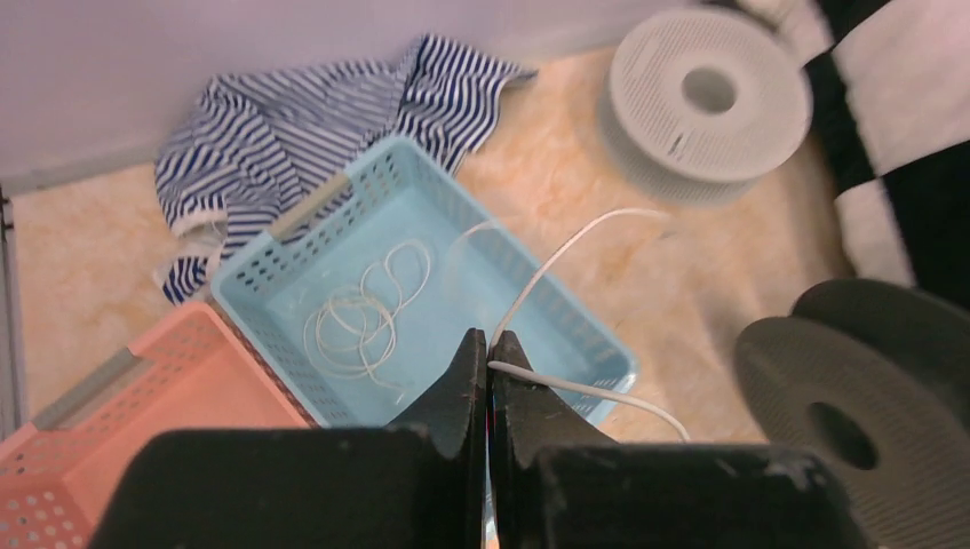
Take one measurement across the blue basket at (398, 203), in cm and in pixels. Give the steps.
True size ≈ 21.0 cm
Edge pixels: (276, 369), (472, 199)
Size in the image = √((472 - 276)² + (369 - 199)²) = 259 px
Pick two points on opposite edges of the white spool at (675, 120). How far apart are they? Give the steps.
True size ≈ 20.2 cm
Edge pixels: (619, 164), (776, 43)
Size in the image = √((776 - 619)² + (164 - 43)²) = 198 px
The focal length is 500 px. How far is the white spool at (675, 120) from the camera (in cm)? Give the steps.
Depth = focal length · true size / size in the image = 500 · 20.2 / 198 = 51.0 cm
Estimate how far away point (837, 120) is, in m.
0.479
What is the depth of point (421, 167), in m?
0.451
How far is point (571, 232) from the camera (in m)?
0.509
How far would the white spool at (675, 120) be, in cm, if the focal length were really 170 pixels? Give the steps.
Depth = focal length · true size / size in the image = 170 · 20.2 / 198 = 17.3 cm
